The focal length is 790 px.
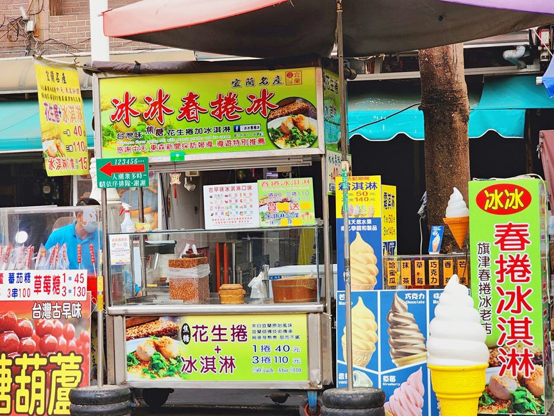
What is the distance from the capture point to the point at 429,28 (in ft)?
22.3

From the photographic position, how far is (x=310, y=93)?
6163 mm

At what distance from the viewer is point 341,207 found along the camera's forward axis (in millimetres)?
5934

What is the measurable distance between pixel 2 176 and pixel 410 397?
7996 millimetres

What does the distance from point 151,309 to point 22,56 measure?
21.4 ft

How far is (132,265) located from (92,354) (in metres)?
0.79

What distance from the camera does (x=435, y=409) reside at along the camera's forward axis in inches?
225

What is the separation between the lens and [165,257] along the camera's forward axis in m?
6.60

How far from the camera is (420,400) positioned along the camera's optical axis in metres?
5.76

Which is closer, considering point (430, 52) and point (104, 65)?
point (104, 65)

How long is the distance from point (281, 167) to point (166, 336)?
1.97 meters

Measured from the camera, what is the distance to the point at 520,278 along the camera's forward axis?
5.48 m

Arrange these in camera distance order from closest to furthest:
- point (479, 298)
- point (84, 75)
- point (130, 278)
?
point (479, 298) < point (130, 278) < point (84, 75)

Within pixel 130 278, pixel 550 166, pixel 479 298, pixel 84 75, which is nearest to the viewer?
pixel 479 298

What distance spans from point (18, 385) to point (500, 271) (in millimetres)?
3867

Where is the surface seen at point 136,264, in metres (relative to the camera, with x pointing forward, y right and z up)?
(6.69, -1.19, -0.48)

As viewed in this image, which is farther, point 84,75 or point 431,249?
point 84,75

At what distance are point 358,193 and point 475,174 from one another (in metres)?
5.40

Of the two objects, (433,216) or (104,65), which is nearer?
(104,65)

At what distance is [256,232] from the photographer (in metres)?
6.31

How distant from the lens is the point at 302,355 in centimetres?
603

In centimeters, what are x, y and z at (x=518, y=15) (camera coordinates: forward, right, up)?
(618, 186, 148)

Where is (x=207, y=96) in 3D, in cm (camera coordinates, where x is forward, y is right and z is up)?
(631, -55, 88)
